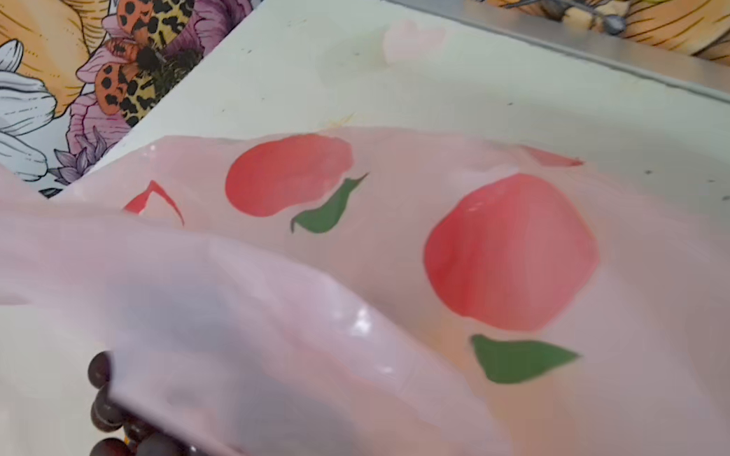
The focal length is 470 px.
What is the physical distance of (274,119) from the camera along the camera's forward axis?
16.11 inches

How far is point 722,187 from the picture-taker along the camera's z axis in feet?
0.996

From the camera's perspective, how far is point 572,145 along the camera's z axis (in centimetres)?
33.5

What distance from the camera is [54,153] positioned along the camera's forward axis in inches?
18.18

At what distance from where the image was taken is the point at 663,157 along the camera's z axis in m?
0.319

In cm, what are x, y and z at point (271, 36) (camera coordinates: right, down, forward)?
(-9.7, -17.8, 47.3)

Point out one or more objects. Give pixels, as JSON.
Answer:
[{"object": "translucent pink plastic bag", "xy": [316, 288]}]

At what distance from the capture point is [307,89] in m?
0.419

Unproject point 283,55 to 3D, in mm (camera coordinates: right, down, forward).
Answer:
(-82, -152, 452)

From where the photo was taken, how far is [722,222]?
292 mm

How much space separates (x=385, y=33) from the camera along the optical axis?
43.2cm
